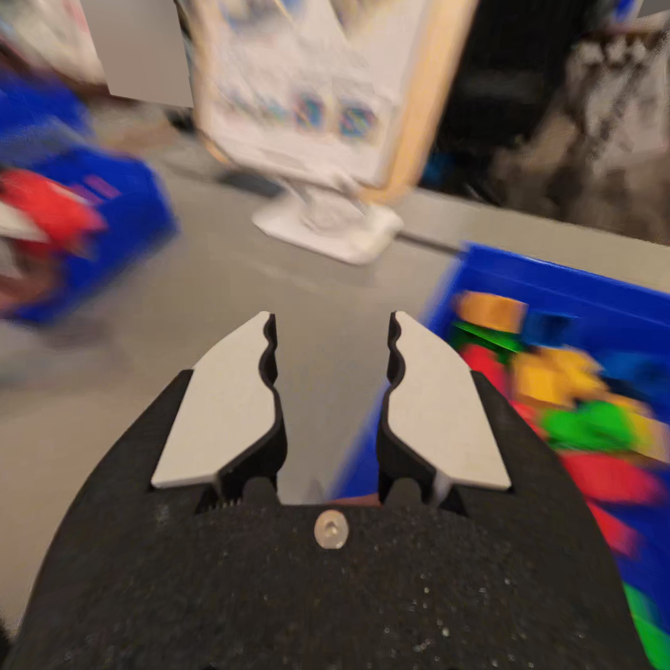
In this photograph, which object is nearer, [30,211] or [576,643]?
[576,643]

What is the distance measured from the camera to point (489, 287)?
1.021 ft

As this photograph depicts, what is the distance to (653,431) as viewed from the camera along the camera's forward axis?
0.759ft

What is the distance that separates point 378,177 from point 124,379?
375 mm

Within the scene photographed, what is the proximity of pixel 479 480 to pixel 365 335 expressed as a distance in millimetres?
296

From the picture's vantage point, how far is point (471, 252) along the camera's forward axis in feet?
0.973

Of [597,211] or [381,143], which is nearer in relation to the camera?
[381,143]

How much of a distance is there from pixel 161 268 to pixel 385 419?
0.498 m

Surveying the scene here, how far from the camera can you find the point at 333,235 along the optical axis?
489mm

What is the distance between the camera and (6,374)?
338mm

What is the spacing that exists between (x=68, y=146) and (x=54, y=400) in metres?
0.745

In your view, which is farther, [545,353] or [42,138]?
[42,138]

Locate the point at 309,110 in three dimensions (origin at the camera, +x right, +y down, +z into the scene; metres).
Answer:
(-0.030, -0.267, 0.335)

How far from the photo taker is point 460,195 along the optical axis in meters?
1.956

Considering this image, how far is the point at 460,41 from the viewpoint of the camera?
0.844ft

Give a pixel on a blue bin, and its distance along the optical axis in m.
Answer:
(543, 286), 0.284 m

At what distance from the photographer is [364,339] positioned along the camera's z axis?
35.2cm

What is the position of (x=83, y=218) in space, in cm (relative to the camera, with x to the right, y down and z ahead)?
(-19.4, -9.0, 21.8)
